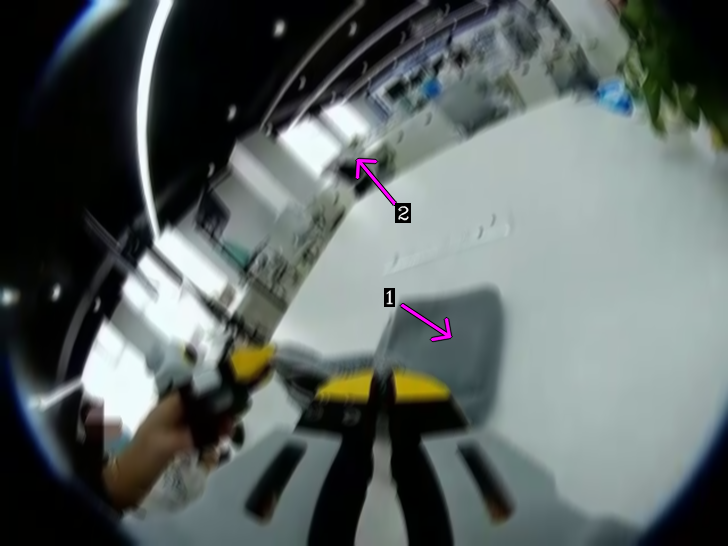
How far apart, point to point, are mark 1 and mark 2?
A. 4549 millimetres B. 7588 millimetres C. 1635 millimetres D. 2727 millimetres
D.
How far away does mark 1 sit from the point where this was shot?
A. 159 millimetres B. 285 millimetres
B.
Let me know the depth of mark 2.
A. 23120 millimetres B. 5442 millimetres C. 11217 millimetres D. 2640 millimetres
D.
